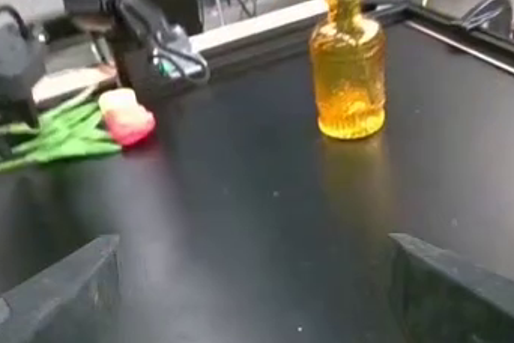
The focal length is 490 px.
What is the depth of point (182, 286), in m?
0.36
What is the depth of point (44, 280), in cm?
8.1
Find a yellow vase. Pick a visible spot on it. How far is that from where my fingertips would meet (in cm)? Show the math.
Where the fingertips would meet: pixel (265, 258), depth: about 10.9 cm
Yellow vase: pixel (349, 35), depth: about 41.5 cm
Ahead = object depth - fingertip depth = 41.5 - 10.9 = 30.6 cm
Right of the fingertips: about 10.1 cm
Down from the fingertips: about -13.6 cm
Straight-line distance = sqrt(ahead^2 + right^2 + down^2) = sqrt(30.6^2 + 10.1^2 + (-13.6)^2) = 35.0 cm
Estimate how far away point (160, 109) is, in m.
0.60
